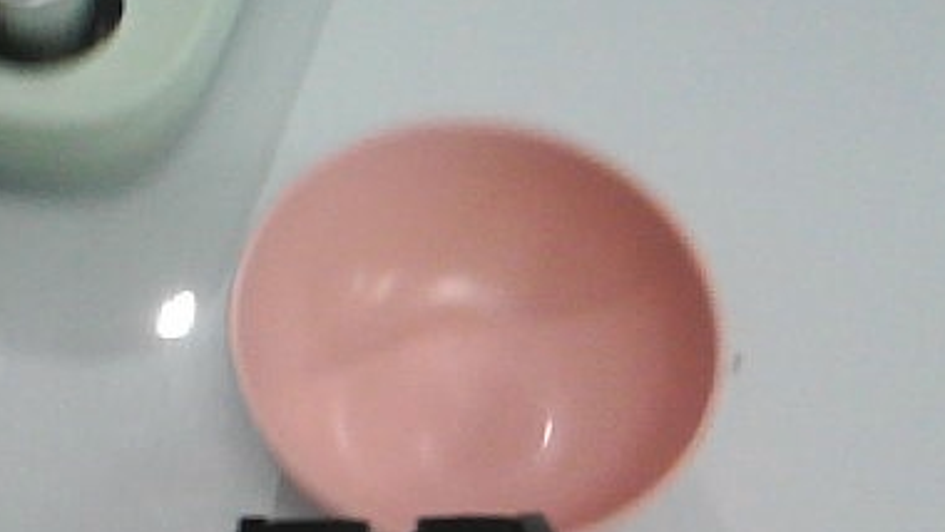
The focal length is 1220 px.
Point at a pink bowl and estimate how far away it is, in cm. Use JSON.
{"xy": [473, 314], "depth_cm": 39.3}
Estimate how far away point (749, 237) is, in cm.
42.9
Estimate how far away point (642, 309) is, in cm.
36.6
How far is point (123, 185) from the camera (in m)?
0.428
